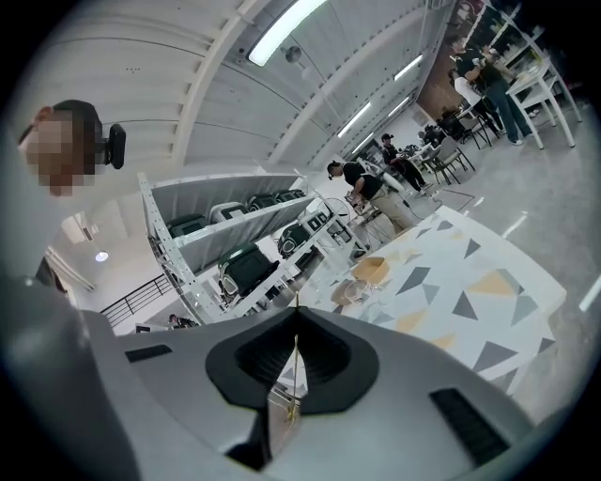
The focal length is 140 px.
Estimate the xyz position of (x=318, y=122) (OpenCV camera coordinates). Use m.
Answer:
(0.432, -2.702, 2.785)

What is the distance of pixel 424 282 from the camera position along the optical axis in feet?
0.984

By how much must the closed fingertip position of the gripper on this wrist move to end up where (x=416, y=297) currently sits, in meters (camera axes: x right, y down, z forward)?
(0.305, 0.101, 0.181)

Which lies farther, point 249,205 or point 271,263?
point 249,205

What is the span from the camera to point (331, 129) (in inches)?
131.15

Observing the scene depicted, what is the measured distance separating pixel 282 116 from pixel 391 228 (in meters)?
3.009

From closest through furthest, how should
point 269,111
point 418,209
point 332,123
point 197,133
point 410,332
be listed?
point 410,332, point 197,133, point 269,111, point 418,209, point 332,123

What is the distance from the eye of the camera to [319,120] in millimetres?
2728

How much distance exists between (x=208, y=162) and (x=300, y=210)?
1.592 m

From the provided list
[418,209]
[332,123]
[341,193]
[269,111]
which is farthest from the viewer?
[341,193]

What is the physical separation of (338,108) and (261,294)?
159.02 inches

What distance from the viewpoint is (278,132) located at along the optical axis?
2354 mm

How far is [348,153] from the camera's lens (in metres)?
4.600

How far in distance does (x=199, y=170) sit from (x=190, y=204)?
1.005 metres

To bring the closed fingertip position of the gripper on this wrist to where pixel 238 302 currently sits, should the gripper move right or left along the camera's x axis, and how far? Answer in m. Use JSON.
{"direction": "left", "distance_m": 0.301}

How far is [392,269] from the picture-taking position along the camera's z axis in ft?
1.545

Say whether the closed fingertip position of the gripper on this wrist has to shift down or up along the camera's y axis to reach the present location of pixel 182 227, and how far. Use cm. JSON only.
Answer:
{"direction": "up", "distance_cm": 11.0}

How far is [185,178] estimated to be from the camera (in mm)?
752

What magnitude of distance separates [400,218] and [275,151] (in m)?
2.667

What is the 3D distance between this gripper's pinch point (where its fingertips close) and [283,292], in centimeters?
442.2

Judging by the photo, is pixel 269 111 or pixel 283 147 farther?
pixel 283 147

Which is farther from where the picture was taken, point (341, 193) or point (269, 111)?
point (341, 193)

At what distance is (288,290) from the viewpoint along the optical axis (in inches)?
158.93

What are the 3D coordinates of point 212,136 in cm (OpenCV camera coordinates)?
(-120.2, -138.1, 151.5)

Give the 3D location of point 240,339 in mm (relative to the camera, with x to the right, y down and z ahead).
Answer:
(-28, 48, 56)

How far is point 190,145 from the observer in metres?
1.362

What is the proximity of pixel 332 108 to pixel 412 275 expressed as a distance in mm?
3338
